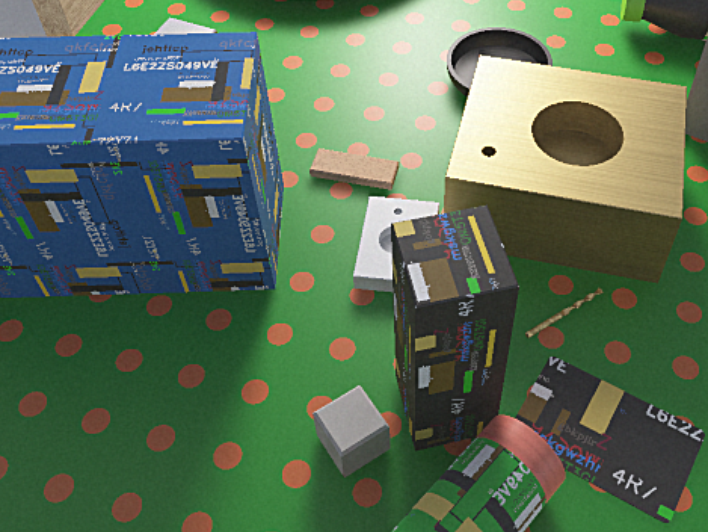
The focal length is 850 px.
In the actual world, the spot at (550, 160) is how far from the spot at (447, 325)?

approx. 16.1 cm

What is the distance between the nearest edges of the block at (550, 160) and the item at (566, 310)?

approx. 1.3 cm

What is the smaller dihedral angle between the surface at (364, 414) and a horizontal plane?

approx. 0 degrees

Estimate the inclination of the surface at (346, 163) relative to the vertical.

approx. 90 degrees

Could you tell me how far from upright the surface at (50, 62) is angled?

approx. 90 degrees

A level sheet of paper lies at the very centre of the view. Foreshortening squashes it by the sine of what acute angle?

approx. 54 degrees

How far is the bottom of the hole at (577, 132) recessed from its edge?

approx. 2.4 cm

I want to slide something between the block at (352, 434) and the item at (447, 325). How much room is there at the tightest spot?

approx. 1.2 cm

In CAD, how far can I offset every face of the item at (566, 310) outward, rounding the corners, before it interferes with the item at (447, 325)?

approx. 3.4 cm

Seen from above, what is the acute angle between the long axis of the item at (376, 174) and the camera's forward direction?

approx. 71 degrees

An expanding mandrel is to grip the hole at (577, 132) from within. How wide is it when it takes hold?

approx. 5.2 cm

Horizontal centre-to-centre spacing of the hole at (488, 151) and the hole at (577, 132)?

approx. 5.4 cm

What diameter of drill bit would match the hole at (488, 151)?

approx. 0.9 cm

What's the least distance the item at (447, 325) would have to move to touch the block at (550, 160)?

approx. 7.4 cm

